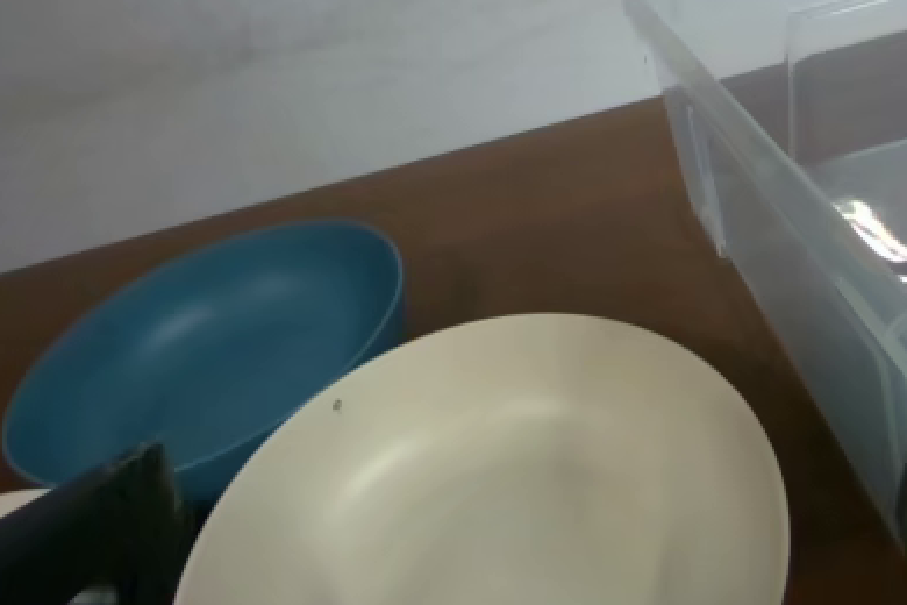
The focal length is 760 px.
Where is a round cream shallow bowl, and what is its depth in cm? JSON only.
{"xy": [524, 482], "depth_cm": 31.2}
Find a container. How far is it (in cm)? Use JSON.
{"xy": [884, 119], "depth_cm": 47.0}
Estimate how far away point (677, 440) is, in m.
0.284
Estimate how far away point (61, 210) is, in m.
0.598
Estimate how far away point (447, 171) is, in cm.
59.4
